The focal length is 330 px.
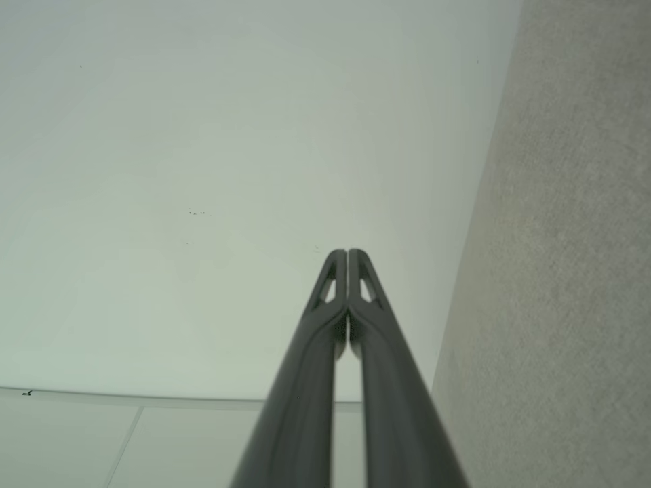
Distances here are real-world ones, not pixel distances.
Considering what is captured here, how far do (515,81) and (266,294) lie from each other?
0.52m

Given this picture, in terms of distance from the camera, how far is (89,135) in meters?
0.52

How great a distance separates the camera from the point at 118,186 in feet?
1.81

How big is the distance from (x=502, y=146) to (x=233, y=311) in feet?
1.81

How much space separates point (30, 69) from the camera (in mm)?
483

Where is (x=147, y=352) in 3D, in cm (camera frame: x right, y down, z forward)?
(-38.1, 23.4, 72.5)

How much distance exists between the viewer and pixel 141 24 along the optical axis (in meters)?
0.45

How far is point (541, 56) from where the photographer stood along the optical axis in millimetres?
226

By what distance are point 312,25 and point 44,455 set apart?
978 mm

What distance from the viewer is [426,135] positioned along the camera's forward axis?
478mm

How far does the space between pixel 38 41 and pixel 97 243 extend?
320mm

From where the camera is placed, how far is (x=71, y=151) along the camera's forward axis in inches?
20.87

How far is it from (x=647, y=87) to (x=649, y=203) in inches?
2.19

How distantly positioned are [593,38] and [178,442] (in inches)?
36.35

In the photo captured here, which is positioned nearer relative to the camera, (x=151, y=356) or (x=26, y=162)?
(x=26, y=162)

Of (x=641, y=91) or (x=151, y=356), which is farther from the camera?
(x=151, y=356)

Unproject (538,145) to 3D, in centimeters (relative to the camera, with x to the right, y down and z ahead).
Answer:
(15.6, -7.2, 22.8)

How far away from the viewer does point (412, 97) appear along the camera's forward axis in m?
0.45

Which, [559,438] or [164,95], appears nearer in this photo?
[559,438]

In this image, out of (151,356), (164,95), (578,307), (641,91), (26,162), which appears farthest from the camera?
(151,356)

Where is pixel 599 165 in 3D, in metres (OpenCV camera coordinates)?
(0.152, -0.044, 0.170)

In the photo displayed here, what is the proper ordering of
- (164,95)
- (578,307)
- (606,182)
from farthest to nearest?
(164,95) > (578,307) > (606,182)

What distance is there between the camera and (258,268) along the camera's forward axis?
61.0 centimetres
